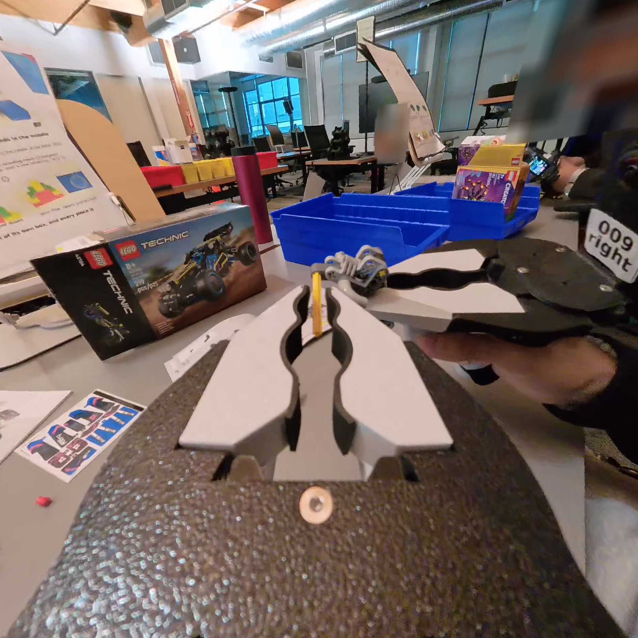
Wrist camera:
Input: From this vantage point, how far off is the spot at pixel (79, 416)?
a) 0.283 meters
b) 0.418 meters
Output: a) 0.283 meters
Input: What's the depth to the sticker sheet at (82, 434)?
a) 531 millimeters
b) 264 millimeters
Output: b) 264 millimeters
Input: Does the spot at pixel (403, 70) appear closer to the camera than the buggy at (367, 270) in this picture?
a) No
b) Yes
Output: a) No
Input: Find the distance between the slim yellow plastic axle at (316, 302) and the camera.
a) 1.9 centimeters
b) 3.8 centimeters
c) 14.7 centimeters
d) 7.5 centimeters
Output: c) 14.7 centimeters
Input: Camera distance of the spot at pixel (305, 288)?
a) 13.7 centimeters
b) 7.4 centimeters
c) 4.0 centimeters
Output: a) 13.7 centimeters
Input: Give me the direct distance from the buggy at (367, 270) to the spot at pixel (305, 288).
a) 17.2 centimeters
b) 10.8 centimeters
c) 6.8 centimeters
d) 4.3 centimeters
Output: d) 4.3 centimeters
